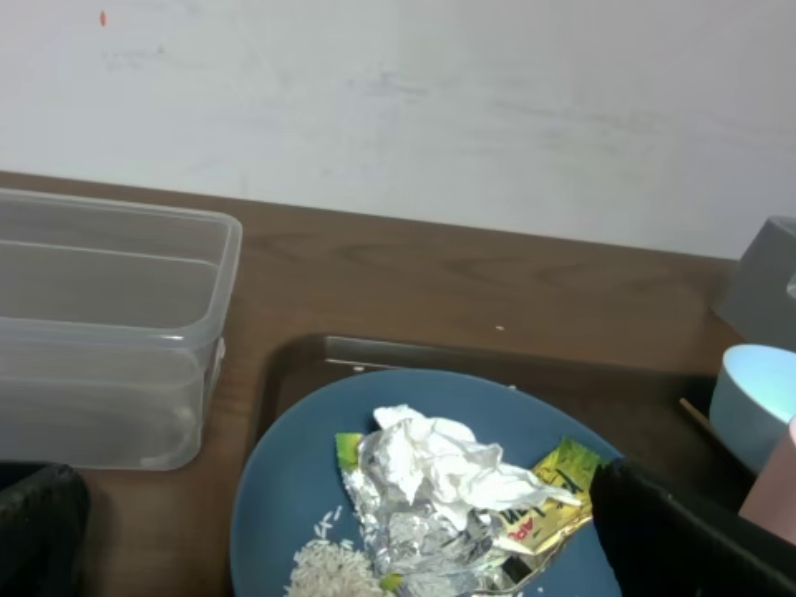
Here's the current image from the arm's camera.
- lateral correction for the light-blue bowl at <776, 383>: right
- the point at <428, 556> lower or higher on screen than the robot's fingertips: lower
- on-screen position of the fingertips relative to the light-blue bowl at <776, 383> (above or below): below
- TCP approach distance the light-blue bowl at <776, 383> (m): 0.249
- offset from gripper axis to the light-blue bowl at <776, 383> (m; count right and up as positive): [0.315, -0.152]
